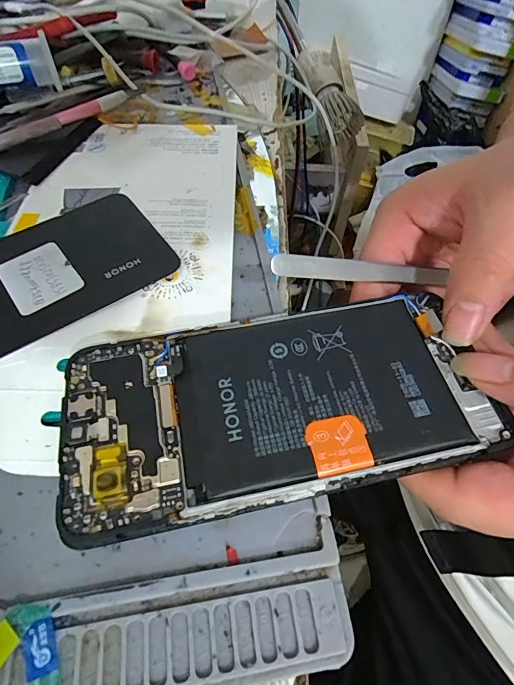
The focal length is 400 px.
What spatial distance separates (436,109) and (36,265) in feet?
2.99

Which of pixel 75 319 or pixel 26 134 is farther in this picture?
pixel 26 134

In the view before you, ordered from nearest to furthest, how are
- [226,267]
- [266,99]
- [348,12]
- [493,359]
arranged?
[493,359] < [226,267] < [266,99] < [348,12]

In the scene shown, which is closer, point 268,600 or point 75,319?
point 268,600

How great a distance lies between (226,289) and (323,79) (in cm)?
32.4

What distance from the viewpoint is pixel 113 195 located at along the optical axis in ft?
0.75

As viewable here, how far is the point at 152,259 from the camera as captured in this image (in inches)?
7.77

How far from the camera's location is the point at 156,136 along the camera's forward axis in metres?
0.27

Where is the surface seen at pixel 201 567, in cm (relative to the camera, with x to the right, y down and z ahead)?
(-1.8, 7.4, 13.3)

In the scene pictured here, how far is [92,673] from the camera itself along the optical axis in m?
0.12

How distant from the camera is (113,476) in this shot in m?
0.14

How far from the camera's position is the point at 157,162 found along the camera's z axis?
0.821ft

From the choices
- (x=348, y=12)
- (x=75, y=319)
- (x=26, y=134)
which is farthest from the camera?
(x=348, y=12)

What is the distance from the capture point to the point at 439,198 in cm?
18.4

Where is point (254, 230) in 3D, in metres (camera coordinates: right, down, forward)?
(-0.001, -0.062, 0.219)

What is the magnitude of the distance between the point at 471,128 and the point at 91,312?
92.5 cm

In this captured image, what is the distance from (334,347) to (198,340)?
0.06 metres

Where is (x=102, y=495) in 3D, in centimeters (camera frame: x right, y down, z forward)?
(-5.0, 5.0, 13.2)

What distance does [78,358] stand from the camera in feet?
0.53

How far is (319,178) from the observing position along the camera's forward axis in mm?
529

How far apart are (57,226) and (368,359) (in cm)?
17.5

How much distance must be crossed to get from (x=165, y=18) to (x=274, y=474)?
383 millimetres

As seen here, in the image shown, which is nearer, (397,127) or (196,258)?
(196,258)
